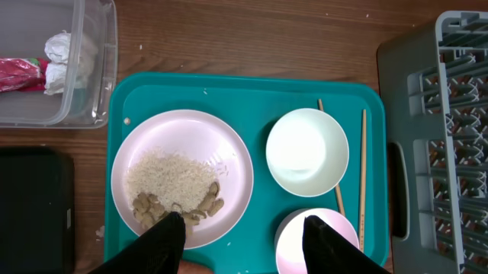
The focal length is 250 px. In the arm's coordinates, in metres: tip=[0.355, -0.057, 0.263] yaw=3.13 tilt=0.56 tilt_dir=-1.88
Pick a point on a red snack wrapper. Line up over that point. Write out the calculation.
Red snack wrapper: at (23, 71)
Where the gripper would land: (210, 175)
Gap right in the image ≈ -0.232 m
Gap up in the image ≈ 0.127 m
Image right, in the arm's axes = (cos(yaw), sin(yaw)) = (cos(3.13), sin(3.13)) = (-1.000, 0.012)
Image up, in the arm's axes = (-sin(yaw), cos(yaw)) = (-0.012, -1.000)
Move = gap right × image right + gap up × image up = -0.232 × (-1.000, 0.012) + 0.127 × (-0.012, -1.000) = (0.230, -0.130) m
Goal = tip + move = (0.355, -0.057) + (0.230, -0.130) = (0.585, -0.187) m
Distance to move = √(0.230² + (-0.130)²) = 0.264 m
Lined up before moving (within 0.02 m)? 0.264 ≥ 0.02, so no
